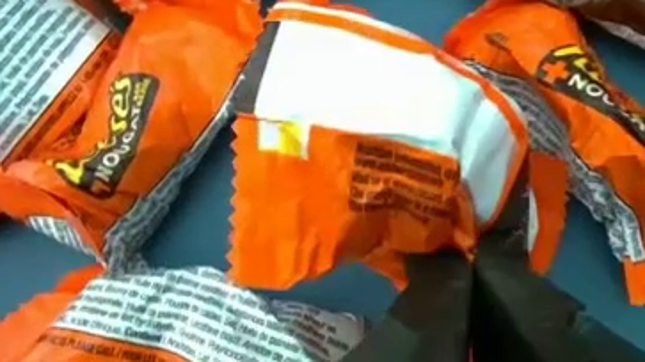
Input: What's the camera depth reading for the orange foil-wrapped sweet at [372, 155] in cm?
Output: 8.5 cm
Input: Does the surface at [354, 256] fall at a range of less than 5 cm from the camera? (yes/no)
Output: No
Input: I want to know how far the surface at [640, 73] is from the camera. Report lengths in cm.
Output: 11.9 cm
